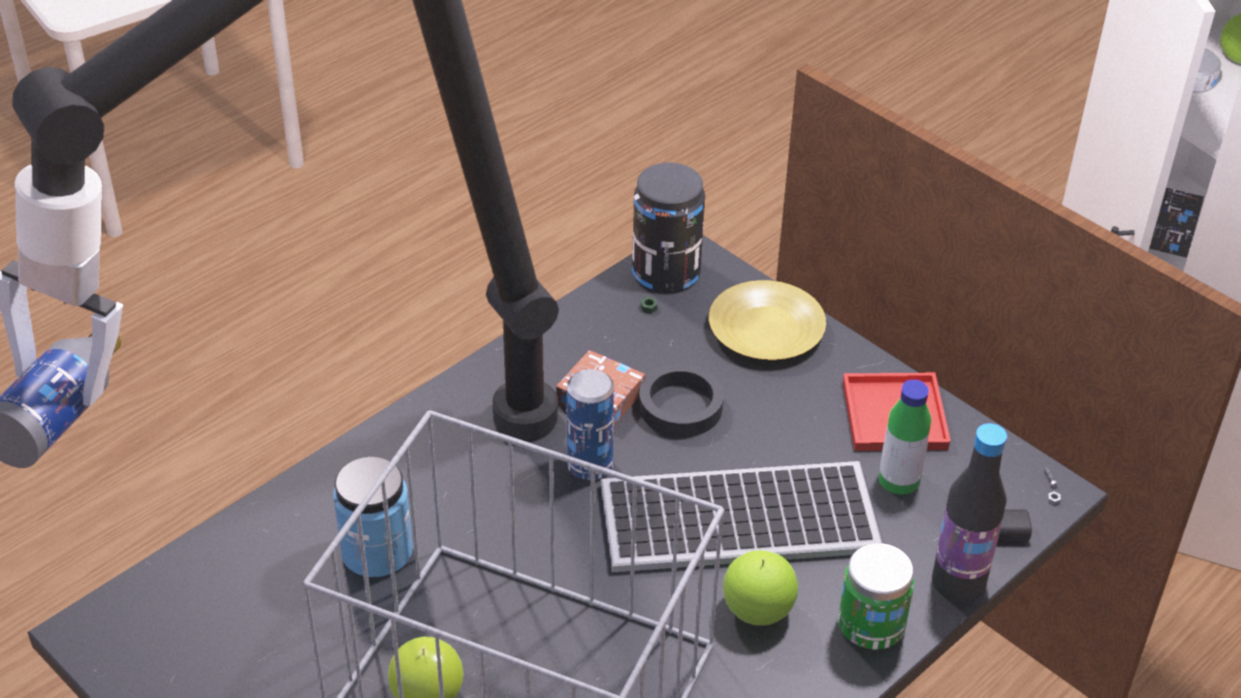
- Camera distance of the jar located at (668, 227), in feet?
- Roughly 7.4 feet
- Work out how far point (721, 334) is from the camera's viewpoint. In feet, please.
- Roughly 7.4 feet
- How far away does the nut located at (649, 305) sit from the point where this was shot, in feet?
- Roughly 7.6 feet
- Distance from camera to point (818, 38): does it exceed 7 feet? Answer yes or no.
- Yes
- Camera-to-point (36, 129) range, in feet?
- Roughly 5.0 feet
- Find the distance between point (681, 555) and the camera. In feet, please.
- Roughly 6.6 feet
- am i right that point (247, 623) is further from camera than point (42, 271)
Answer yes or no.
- Yes
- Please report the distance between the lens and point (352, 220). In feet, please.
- Roughly 11.3 feet
